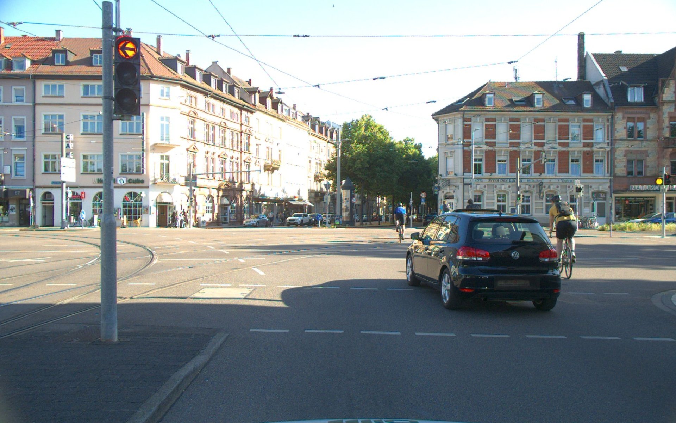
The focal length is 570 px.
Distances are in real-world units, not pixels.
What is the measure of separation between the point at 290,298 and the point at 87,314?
10.0 feet

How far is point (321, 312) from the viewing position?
8.23 meters

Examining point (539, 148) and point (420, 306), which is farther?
point (539, 148)

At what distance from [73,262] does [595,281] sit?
509 inches

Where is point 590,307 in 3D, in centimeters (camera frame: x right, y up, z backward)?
(394, -152, -907)

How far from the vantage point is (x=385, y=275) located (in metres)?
12.8

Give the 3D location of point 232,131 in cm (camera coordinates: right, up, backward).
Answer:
(-1388, 910, -7109)

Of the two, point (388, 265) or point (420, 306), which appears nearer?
point (420, 306)

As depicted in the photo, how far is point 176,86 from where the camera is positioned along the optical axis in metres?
58.6

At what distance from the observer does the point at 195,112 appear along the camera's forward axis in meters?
61.7

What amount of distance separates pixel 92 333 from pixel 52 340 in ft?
1.40

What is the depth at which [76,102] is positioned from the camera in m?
57.1

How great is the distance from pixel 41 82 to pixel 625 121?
5933 centimetres

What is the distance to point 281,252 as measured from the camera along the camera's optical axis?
19.0 metres

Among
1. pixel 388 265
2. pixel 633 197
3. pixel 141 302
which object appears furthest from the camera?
pixel 633 197

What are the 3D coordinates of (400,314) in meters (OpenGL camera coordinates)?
(0.83, -1.47, -8.25)

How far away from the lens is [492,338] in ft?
22.4

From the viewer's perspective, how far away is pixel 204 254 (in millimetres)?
17800

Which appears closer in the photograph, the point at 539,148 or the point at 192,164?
the point at 539,148

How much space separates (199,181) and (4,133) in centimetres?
1941

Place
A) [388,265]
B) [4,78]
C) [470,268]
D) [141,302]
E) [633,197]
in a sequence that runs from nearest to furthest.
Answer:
[470,268]
[141,302]
[388,265]
[4,78]
[633,197]

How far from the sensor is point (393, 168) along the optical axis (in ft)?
227

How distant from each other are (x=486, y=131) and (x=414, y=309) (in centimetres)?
5189
